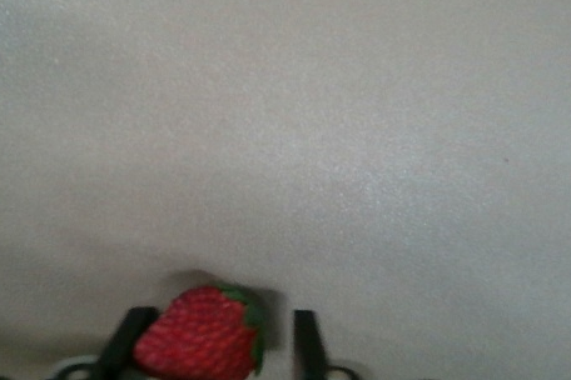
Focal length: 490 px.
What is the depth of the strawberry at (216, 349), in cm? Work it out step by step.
Real span ≈ 3.1 cm
Endpoints: (169, 305), (246, 378)
Span in the image = √((246 − 169)² + (378 − 305)²) = 106 px
Depth = focal length × real span ÷ span in the image = 490 × 3.1 ÷ 106 = 14.3 cm
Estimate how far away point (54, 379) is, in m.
0.12
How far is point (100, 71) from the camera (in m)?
0.14
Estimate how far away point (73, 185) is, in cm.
14.3
